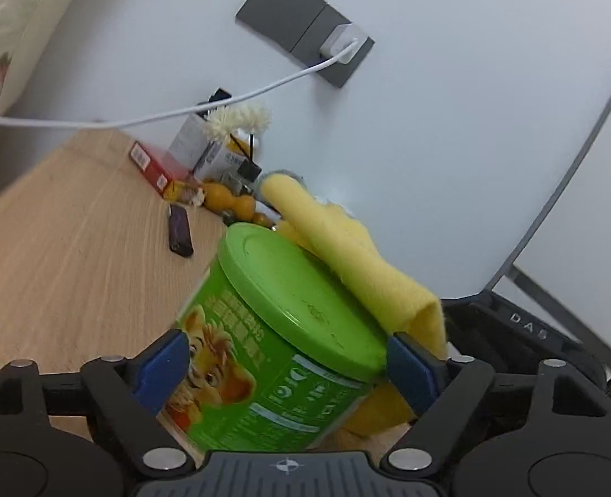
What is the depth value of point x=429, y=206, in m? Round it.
about 0.65m
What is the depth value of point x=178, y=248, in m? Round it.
about 0.31m
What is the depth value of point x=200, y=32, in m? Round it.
about 0.46m
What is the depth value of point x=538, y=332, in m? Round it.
about 0.17m
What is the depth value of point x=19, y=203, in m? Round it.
about 0.22m
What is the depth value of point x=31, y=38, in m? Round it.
about 0.33m
